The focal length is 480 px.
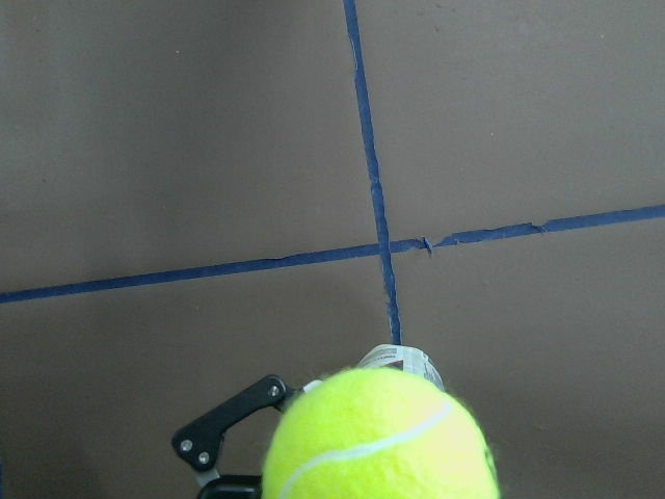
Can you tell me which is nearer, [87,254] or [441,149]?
[441,149]

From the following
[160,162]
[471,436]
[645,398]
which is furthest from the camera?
[160,162]

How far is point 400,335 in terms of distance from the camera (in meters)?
0.419

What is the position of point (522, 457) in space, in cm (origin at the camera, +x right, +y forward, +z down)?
(15.7, 40.1, 17.5)

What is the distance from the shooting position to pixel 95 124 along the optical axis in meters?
0.469

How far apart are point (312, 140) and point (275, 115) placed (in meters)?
0.042

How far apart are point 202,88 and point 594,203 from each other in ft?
1.198

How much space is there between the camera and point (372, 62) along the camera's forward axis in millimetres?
434

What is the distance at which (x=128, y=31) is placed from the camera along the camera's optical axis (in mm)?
468

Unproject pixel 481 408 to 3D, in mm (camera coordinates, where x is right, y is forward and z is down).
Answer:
(125, 407, 136)

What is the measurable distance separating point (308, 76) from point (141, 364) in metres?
0.310

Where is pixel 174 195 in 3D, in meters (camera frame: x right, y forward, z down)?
(-0.151, 0.454, -0.049)

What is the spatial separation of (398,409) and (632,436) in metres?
0.342

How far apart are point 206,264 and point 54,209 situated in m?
0.166

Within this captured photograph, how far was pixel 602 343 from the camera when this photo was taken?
0.396 metres

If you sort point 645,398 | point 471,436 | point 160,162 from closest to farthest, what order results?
point 471,436, point 645,398, point 160,162

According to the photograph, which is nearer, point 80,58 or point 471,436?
point 471,436

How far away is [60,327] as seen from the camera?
464mm

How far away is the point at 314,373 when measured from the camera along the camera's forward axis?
16.85 inches

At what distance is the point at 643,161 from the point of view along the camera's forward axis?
0.398 metres

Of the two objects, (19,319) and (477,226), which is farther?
(19,319)

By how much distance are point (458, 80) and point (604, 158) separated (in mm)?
139

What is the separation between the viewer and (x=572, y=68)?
410 millimetres
